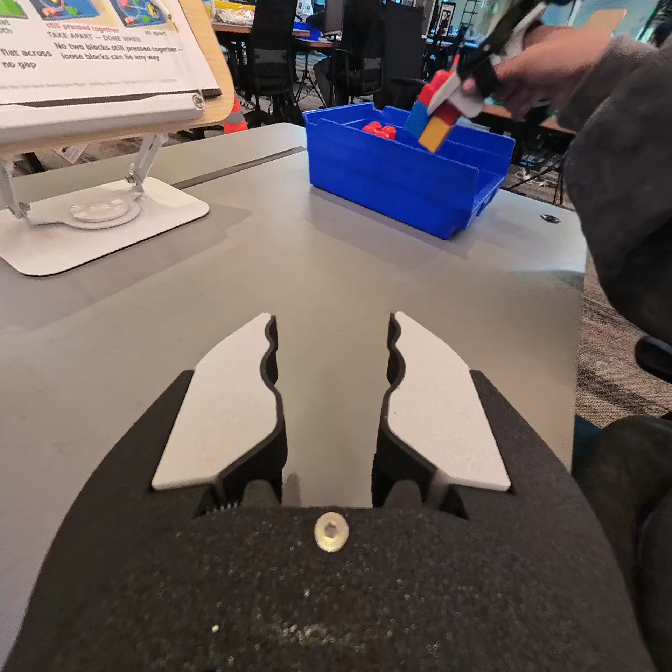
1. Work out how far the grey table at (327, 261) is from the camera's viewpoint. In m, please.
0.357 metres
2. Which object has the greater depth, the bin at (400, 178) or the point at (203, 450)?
The bin at (400, 178)
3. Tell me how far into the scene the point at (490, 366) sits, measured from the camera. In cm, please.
27.1 centimetres
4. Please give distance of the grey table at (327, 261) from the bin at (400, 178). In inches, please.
6.8 inches
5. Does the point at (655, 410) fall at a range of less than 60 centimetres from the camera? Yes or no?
No
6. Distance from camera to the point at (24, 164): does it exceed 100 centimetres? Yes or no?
Yes
